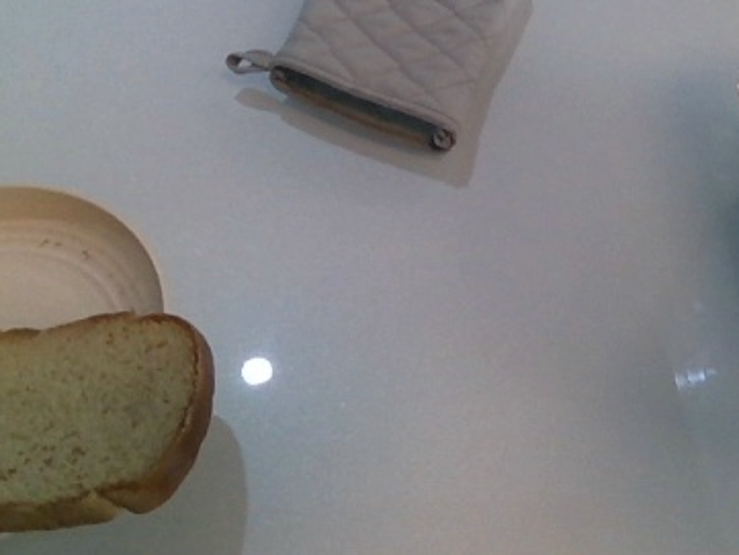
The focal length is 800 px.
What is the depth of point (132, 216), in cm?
50.9
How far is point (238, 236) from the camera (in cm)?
53.1
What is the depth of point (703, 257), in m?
0.531
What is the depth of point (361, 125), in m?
0.576
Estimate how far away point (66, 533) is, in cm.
34.9
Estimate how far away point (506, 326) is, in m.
0.488
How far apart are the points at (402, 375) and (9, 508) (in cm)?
21.0
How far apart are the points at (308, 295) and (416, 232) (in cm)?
8.0
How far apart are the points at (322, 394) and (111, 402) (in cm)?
11.8
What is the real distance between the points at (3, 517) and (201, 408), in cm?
9.7
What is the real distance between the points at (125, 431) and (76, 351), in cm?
6.6
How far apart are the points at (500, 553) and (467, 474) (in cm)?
4.3
